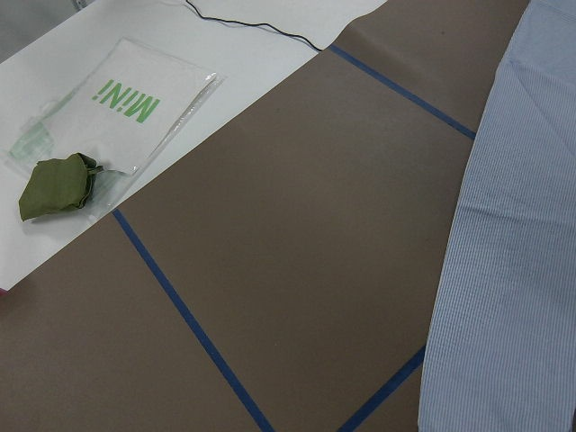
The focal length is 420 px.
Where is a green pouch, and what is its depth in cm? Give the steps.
Location: (58, 184)
Edges: (22, 192), (96, 177)
Size in the image = sqrt((96 - 22)^2 + (192 - 177)^2) = 76 px
Actual size: about 12.6 cm
Depth = focal length * actual size / size in the image = 420 * 12.6 / 76 = 69.6 cm
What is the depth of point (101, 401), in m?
0.453
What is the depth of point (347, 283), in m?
0.461
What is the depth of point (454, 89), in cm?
55.8
